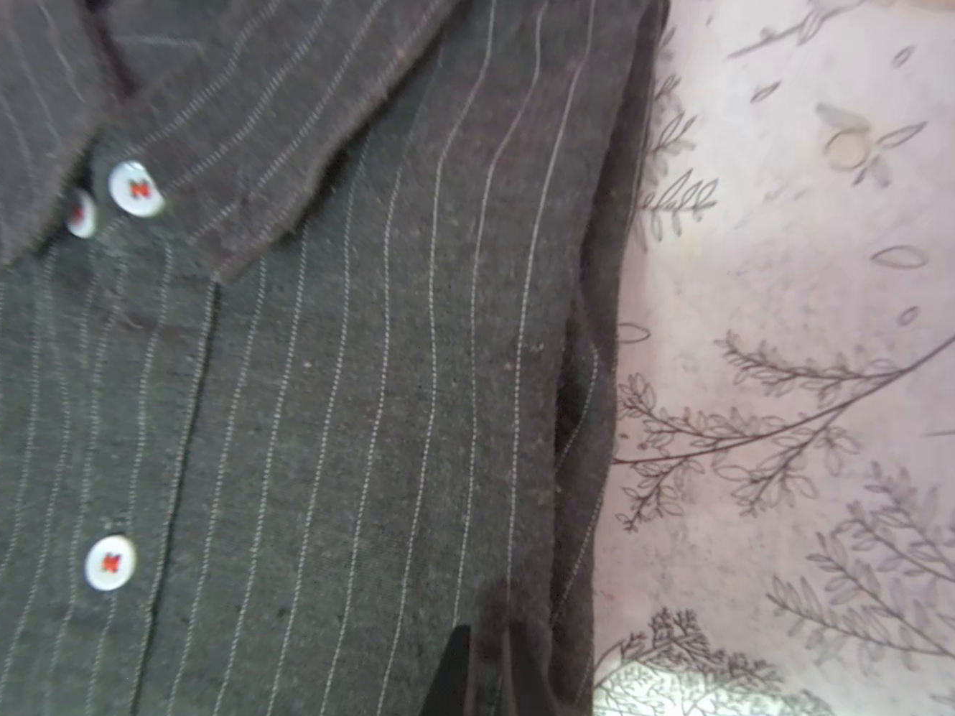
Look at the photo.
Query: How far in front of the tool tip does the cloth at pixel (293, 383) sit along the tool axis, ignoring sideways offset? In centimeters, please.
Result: Roughly 4.2 cm.
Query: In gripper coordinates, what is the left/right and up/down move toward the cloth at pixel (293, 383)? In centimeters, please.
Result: It's 4.6 cm left and 3.5 cm up in the gripper's frame.
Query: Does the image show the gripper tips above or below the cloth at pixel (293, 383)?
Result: In the image, the gripper tips are below the cloth at pixel (293, 383).
